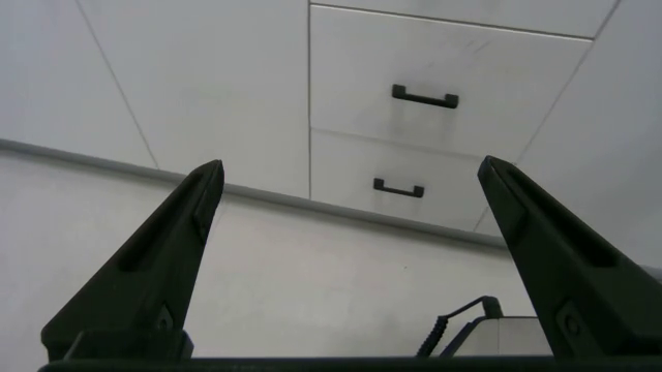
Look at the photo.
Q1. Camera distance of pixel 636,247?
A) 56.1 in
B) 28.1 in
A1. B)

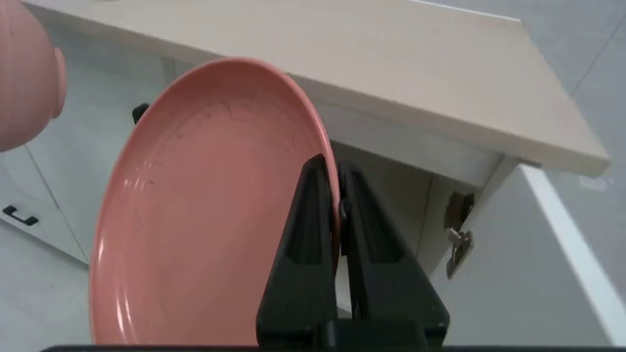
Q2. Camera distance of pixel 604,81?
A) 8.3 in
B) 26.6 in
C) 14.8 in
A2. B)

